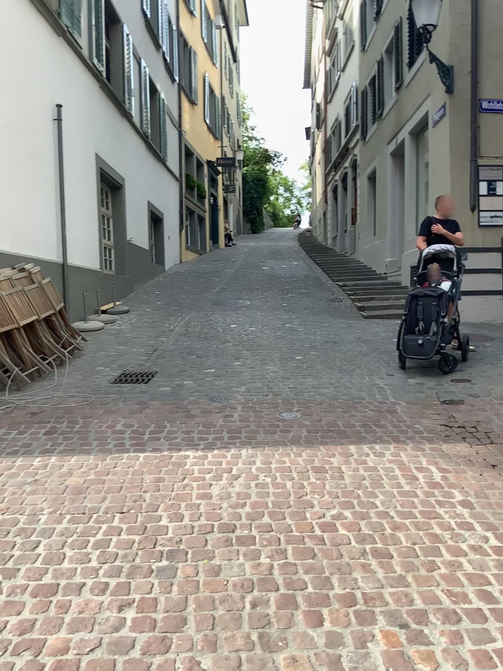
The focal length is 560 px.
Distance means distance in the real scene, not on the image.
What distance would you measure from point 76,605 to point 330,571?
1.03 metres

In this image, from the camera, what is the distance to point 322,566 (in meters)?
2.40

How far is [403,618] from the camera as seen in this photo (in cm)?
207

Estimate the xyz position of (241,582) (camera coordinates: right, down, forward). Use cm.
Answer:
(-4, 104, 229)

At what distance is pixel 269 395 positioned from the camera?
475cm

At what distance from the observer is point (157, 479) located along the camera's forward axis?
10.5 feet

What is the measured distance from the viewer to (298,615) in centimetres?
209

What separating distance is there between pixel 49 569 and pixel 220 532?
0.76m

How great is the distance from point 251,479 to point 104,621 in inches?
50.9

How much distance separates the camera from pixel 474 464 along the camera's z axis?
3.44m

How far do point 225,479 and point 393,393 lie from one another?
2.19 m

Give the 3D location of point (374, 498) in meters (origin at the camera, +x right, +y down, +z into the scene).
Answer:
(0.67, 0.91, 3.00)

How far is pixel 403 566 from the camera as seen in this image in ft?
7.86

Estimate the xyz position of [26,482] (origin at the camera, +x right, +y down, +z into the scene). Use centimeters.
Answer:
(-127, 87, 317)

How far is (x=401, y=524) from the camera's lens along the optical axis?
108 inches

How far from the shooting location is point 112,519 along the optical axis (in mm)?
2768
